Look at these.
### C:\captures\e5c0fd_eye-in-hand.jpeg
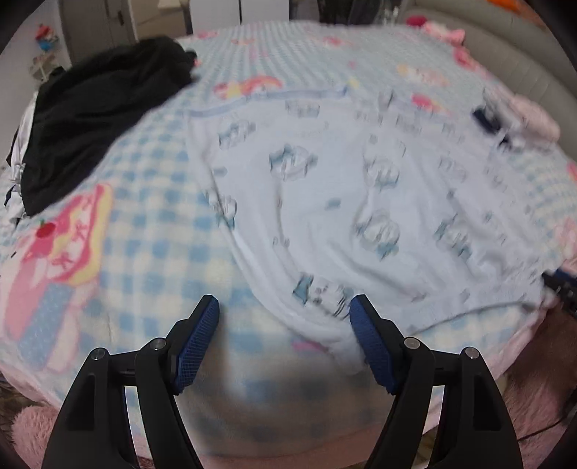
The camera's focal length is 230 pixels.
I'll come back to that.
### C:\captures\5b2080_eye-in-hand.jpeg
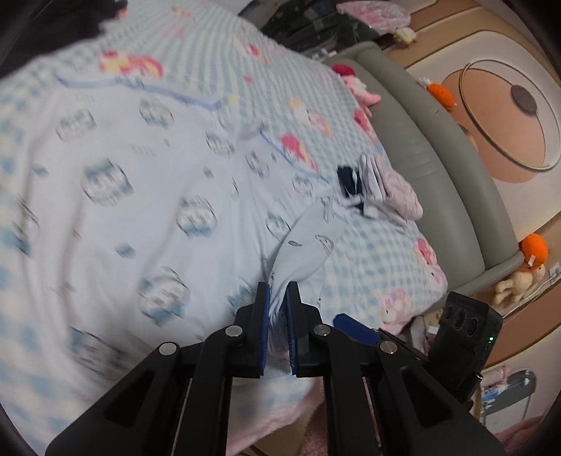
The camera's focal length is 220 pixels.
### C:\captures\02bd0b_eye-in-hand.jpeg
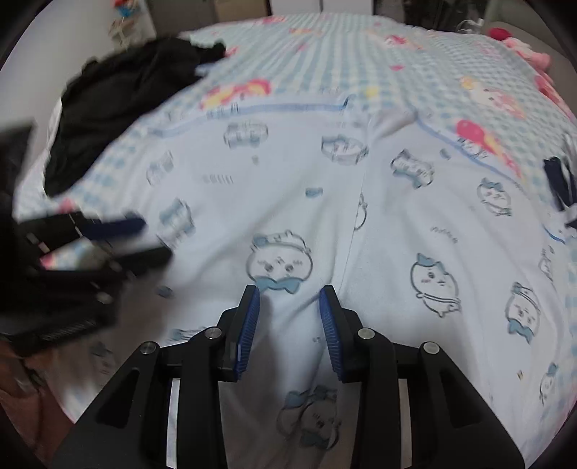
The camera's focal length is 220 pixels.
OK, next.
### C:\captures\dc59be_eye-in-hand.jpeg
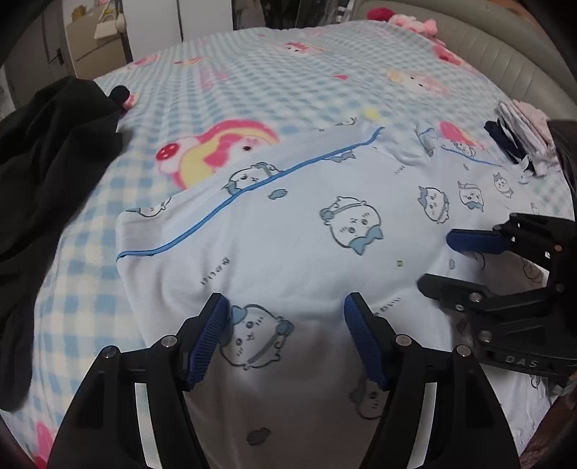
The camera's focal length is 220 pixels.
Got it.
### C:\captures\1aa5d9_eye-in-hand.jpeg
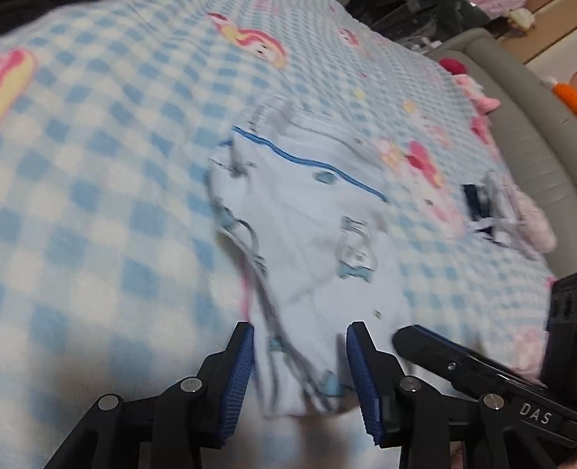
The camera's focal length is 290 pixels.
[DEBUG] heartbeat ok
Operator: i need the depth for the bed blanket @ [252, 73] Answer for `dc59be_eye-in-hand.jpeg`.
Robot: Around 12.5 in.
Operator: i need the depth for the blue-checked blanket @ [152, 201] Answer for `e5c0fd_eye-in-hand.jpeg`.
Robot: Depth: 6.4 in.
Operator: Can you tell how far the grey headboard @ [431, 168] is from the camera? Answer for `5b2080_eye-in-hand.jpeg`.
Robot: That's 28.4 in.
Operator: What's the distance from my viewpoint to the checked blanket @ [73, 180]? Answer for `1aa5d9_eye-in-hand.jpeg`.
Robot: Maybe 3.6 in.
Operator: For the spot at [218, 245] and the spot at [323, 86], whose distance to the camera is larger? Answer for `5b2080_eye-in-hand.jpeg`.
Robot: The spot at [323, 86] is further.
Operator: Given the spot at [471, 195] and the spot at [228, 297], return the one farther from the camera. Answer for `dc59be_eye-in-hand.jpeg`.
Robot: Farther: the spot at [471, 195]
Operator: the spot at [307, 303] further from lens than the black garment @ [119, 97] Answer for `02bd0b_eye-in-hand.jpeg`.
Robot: no
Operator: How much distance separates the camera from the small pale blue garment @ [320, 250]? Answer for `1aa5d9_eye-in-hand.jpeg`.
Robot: 5.6 in from the camera.
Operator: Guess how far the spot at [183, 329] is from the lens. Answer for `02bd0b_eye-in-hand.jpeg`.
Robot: It's about 4.6 in away.
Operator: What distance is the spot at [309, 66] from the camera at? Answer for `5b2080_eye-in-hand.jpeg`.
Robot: Its depth is about 30.6 in.
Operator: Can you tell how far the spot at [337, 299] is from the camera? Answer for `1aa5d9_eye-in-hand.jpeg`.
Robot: Estimated at 5.4 in.
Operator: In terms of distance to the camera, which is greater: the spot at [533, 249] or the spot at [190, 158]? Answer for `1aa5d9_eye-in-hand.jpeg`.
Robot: That's the spot at [533, 249].
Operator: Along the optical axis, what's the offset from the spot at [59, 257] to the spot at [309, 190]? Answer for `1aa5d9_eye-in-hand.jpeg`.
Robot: Roughly 3.1 in farther from the camera.
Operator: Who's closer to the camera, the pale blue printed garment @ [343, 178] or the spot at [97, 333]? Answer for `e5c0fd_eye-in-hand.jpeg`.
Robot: The spot at [97, 333] is nearer the lens.
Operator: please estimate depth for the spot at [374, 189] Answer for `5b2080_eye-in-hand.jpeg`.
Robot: Maybe 16.7 in.
